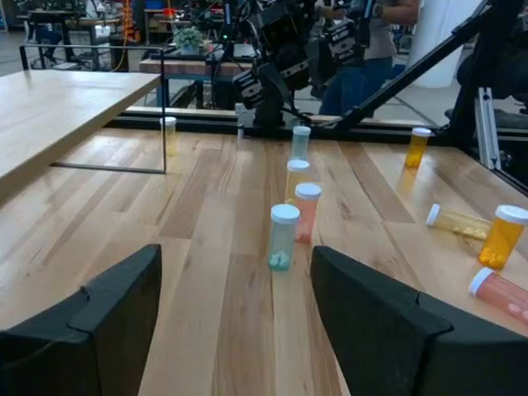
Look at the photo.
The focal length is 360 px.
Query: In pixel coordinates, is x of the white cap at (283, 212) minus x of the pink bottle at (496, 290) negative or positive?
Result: negative
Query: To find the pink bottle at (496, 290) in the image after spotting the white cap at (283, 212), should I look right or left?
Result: right
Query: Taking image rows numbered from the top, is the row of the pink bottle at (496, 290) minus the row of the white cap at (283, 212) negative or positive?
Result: positive
